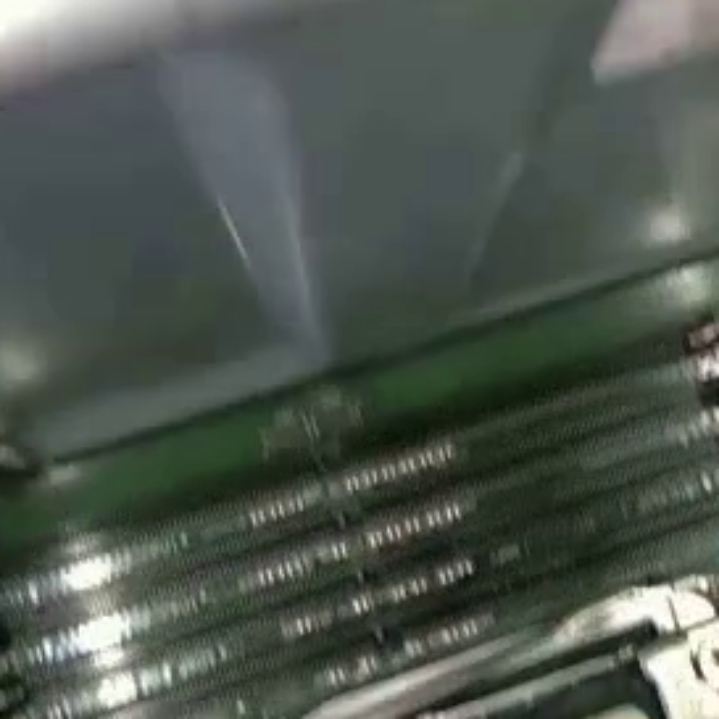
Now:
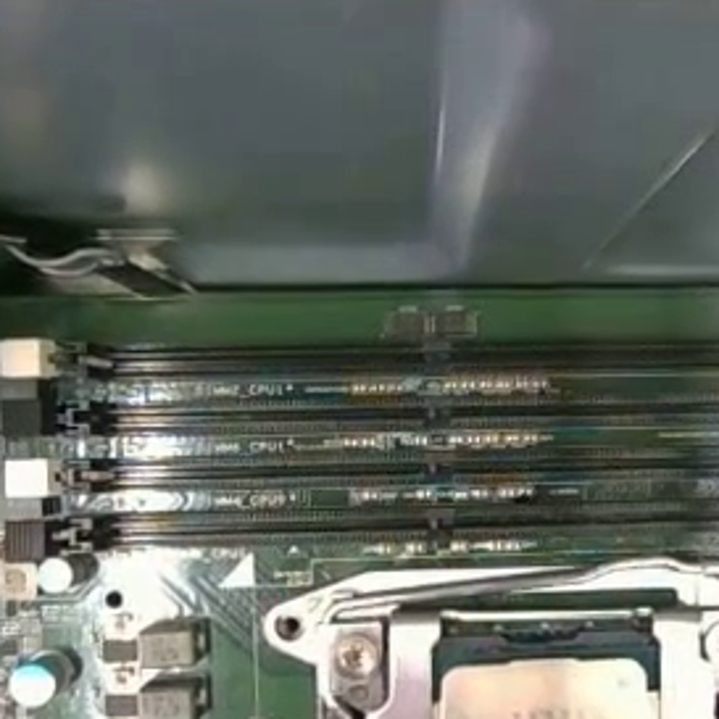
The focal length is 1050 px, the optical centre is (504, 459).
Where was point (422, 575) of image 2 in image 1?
[385, 689]
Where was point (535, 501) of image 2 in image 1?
[479, 575]
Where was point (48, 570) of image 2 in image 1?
out of view
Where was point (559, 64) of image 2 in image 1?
[323, 123]
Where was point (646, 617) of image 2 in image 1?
[630, 657]
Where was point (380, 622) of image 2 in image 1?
out of view
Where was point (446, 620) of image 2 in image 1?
out of view
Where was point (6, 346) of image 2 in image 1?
out of view
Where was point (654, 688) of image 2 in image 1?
out of view
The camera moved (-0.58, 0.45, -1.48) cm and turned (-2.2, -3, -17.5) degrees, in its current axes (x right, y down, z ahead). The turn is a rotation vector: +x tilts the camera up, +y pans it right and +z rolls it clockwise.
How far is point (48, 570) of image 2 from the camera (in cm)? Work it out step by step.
Match in image 1: out of view, so can't triangulate
Depth by eye ≈ 18.4 cm
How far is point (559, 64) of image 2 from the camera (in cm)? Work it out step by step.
Match in image 1: (323, 123)
Lens distortion: small
Corrected for the turn = (323, 123) rotated by (2.2, 3, 17.5) degrees = (492, 49)
Parallax in x = 492 − 559 = -67 px
Pixels from centre = 492 − 504 = -12 px
Depth = (focal length × move right − pixels from centre × move ahead) / parallax = (1050 × (-0.58) − (-12) × (-1.48)) / (-67) = (-609 − 17.76) / (-67) = -626.76 / (-67) = 9.4 cm
